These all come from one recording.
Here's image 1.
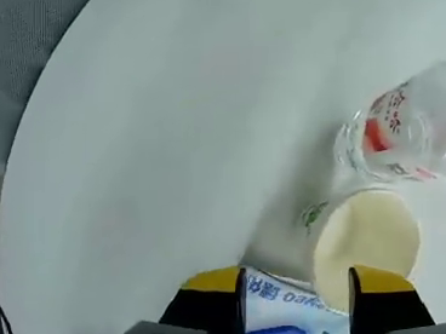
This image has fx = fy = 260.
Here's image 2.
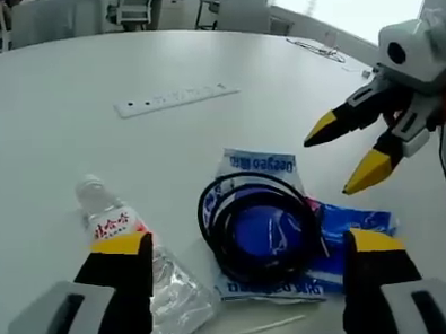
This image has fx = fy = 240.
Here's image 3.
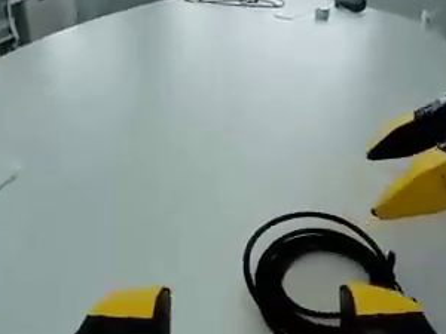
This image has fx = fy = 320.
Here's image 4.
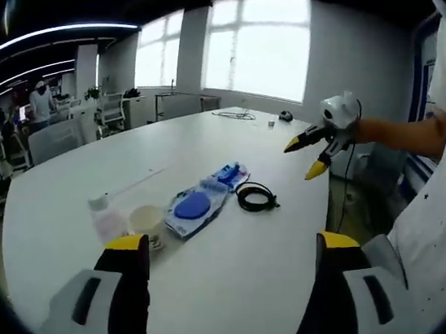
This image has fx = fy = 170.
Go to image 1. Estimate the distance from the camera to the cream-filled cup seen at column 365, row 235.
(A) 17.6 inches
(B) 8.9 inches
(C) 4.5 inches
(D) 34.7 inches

C

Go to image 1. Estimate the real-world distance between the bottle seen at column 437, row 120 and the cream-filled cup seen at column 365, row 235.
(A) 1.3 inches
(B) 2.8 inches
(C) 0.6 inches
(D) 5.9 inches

B

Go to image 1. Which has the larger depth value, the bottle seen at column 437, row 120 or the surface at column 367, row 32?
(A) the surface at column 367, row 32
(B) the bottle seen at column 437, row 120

A

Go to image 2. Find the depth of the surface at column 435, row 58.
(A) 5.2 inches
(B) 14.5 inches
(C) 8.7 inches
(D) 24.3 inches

A

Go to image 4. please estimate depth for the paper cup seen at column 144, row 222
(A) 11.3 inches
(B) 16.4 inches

A

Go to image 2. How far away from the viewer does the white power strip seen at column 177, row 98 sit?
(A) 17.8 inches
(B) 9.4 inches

A

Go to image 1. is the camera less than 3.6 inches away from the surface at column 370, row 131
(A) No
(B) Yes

A

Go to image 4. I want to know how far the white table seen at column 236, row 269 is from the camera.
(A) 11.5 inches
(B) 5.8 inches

A

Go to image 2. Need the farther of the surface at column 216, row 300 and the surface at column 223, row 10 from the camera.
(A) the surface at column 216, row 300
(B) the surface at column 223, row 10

B

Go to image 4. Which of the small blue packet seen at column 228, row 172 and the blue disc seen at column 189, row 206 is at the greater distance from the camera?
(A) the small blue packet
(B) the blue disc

A

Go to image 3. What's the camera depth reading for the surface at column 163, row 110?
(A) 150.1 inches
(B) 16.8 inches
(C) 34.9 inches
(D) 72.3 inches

B

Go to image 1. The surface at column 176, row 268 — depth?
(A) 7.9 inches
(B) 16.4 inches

A

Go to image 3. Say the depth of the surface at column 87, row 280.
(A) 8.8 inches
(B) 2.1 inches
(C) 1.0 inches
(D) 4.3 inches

A

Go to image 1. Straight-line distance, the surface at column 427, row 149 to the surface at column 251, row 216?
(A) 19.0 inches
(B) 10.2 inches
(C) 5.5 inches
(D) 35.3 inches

C

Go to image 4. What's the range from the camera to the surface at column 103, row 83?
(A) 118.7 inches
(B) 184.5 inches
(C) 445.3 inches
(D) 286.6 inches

B

